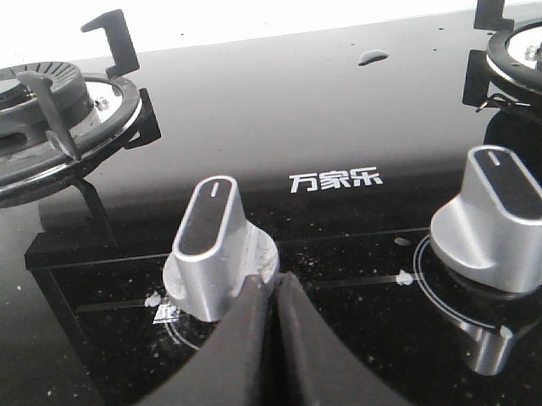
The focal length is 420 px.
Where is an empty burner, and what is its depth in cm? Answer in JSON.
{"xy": [51, 111], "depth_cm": 24.9}
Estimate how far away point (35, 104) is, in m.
0.270
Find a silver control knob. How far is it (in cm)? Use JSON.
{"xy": [216, 245], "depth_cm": 13.0}
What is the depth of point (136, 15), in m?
0.518
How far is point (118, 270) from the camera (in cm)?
18.8
